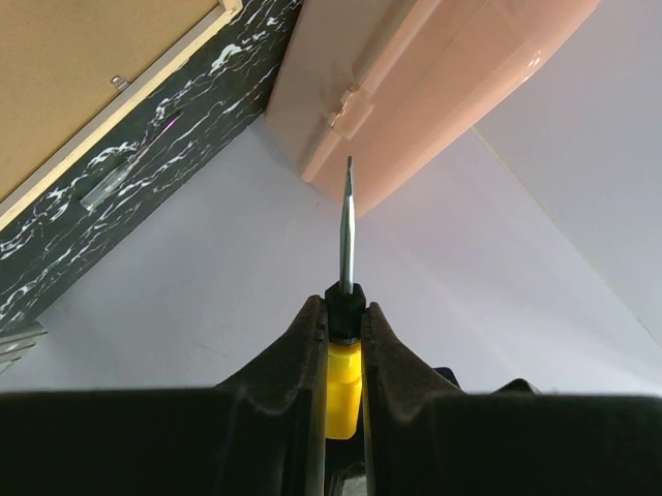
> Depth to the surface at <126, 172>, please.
That's 458 millimetres.
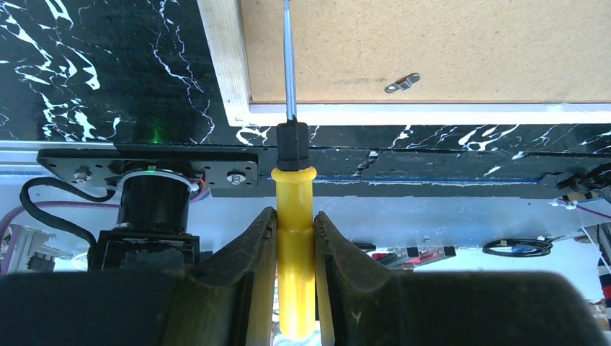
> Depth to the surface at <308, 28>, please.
That's 157 millimetres.
